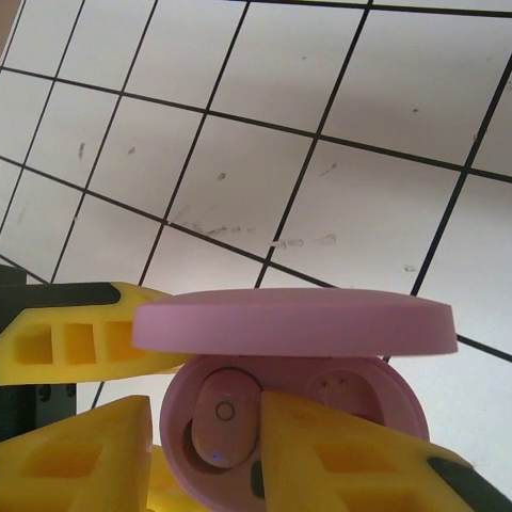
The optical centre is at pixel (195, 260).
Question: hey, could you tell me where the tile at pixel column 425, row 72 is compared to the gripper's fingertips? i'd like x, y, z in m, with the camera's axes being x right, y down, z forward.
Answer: (0.152, -0.161, 0.188)

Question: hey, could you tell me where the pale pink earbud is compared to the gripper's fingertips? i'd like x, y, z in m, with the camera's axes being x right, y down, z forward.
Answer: (0.004, 0.001, -0.002)

